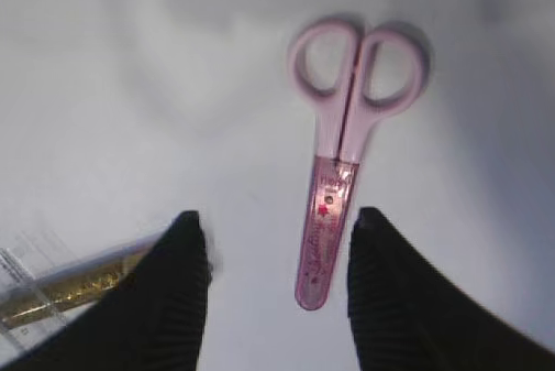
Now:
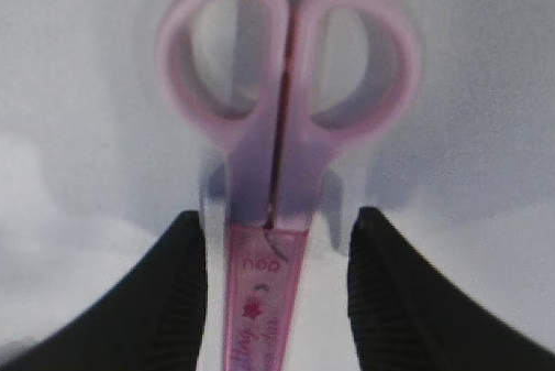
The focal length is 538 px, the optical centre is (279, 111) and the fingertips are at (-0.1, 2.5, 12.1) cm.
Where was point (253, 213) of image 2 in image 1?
[329, 150]
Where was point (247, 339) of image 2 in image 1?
[318, 230]
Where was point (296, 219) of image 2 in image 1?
[353, 156]
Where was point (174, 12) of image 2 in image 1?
[298, 41]
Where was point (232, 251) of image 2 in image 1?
[315, 171]
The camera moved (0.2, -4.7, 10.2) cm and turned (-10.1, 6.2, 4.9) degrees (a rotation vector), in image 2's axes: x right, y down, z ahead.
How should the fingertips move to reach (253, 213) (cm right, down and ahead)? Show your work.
In image 1: (329, 150)
Lens distortion: small
Without the rotation = (329, 150) rotated by (10.1, -6.2, -4.9) degrees = (270, 53)
Shift in y = 53 − 213 = -160 px
Pixels from centre = 53 − 111 = -58 px
Depth = (focal length × move down − pixels from centre × move ahead) / shift = (538 × (-4.7) − (-58) × 10.2) / (-160) = (-2528.6 − (-591.6)) / (-160) = -1937 / (-160) = 12.1 cm
Right of the camera = (x − centre x) × depth / focal length = (253 − 279) × 12.1 / 538 = -0.6 cm
Down from the camera = (y − centre y) × depth / focal length = (213 − 111) × 12.1 / 538 = 2.3 cm
From the fingertips = (right, down, depth) − fingertips = (-0.6, 2.3, 12.1) − (-0.1, 2.5, 12.1) = (-0.5, -0.2, 0.0) cm
Would closing now pinch that exact spot? yes
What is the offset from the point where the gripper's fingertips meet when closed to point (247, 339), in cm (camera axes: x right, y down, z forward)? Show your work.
In image 1: (318, 230)
Lens distortion: small
Without the rotation = (318, 230) rotated by (10.1, -6.2, -4.9) degrees = (265, 132)
Shift in y = 132 − 339 = -207 px
Pixels from centre = 132 − 111 = 21 px
Depth = (focal length × move down − pixels from centre × move ahead) / shift = (538 × (-4.7) − 21 × 10.2) / (-207) = (-2528.6 − 214.2) / (-207) = -2742.8 / (-207) = 13.3 cm
Right of the camera = (x − centre x) × depth / focal length = (247 − 279) × 13.3 / 538 = -0.8 cm
Down from the camera = (y − centre y) × depth / focal length = (339 − 111) × 13.3 / 538 = 5.6 cm
From the fingertips = (right, down, depth) − fingertips = (-0.8, 5.6, 13.3) − (-0.1, 2.5, 12.1) = (-0.7, 3.1, 1.2) cm
Would closing now pinch that exact spot? no
